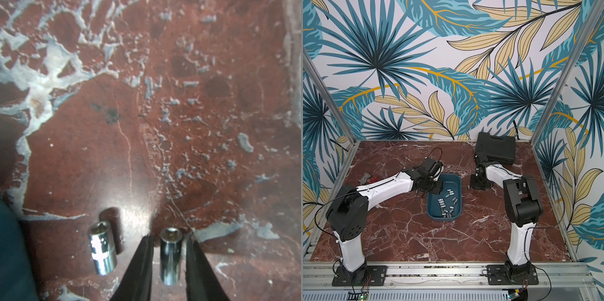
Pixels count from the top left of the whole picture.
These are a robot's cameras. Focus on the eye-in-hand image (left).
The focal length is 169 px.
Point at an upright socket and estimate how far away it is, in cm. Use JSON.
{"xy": [170, 258], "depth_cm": 8.8}
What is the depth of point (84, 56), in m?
0.084
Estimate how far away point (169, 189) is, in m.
0.092
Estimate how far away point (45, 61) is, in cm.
8.7
